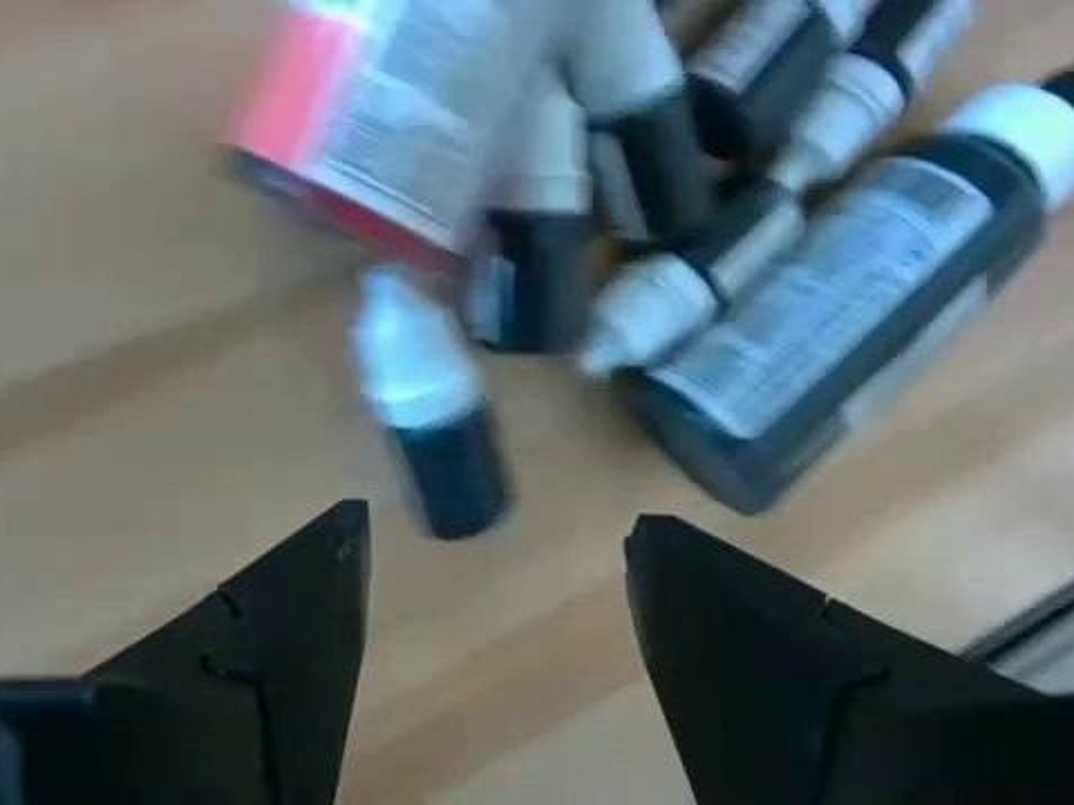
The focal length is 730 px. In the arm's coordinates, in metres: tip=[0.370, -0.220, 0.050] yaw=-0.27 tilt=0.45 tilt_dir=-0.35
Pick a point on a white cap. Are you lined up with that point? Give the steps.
White cap: pixel (419, 367)
Going straight down, the gripper lands at: (464, 496)
Error right in the image: about -0.006 m
Error up in the image: about 0.023 m
Image right, in the arm's axes = (cos(yaw), sin(yaw)) = (cos(-0.27), sin(-0.27)) = (0.964, -0.267)
Image up, in the arm's axes = (-sin(yaw), cos(yaw)) = (0.267, 0.964)
Move = error right * image right + error up * image up = -0.006 * (0.964, -0.267) + 0.023 * (0.267, 0.964) = (0.000, 0.024) m
Goal = tip + move = (0.370, -0.220) + (0.000, 0.024) = (0.370, -0.196) m
Length of the move = sqrt(0.000^2 + 0.024^2) = 0.024 m
Lined up (within 0.02 m)? 0.024 >= 0.02, so no
